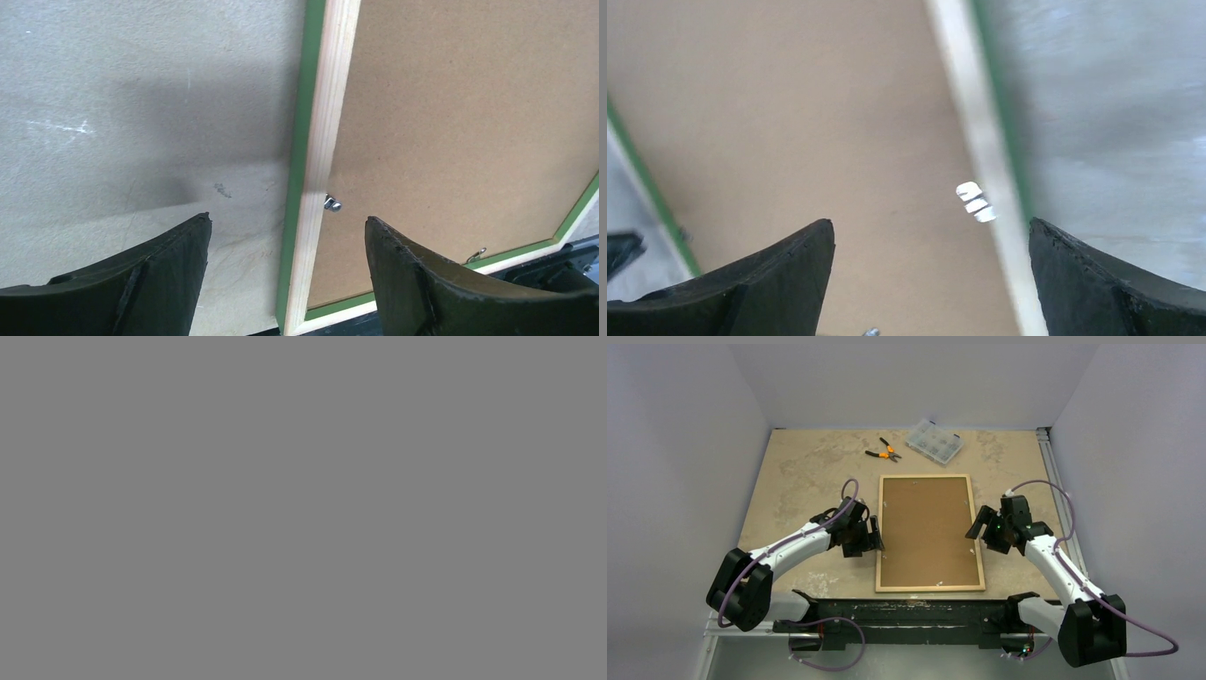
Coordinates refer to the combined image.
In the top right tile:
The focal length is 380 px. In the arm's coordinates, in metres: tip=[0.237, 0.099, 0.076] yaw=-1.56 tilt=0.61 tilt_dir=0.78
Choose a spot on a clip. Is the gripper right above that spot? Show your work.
Clip: at (975, 202)
Going straight down, the gripper lands at: (979, 165)
Offset right in the picture ≈ -0.001 m
Offset up in the picture ≈ -0.023 m
Picture right, in the arm's axes = (cos(yaw), sin(yaw)) = (cos(-1.56), sin(-1.56)) = (0.011, -1.000)
Picture up, in the arm's axes = (-sin(yaw), cos(yaw)) = (1.000, 0.011)
Move = offset right * picture right + offset up * picture up = -0.001 * (0.011, -1.000) + (-0.023) * (1.000, 0.011) = (-0.023, 0.001) m
New position = tip + move = (0.237, 0.099) + (-0.023, 0.001) = (0.214, 0.100) m
Distance to move = sqrt((-0.023)^2 + 0.001^2) = 0.023 m
Lined up (within 0.02 m)? 0.023 >= 0.02, so no
